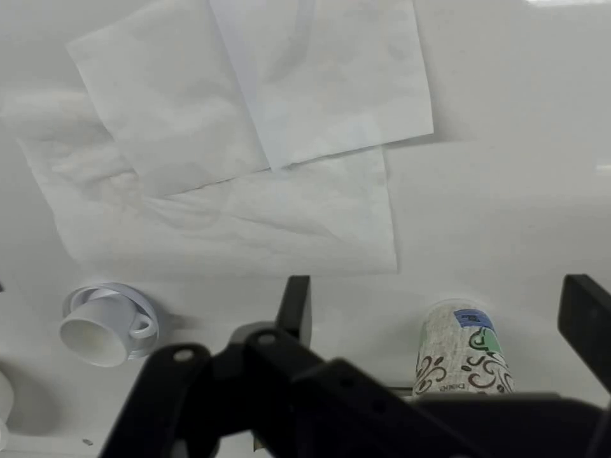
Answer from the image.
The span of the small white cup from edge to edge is 3 inches.
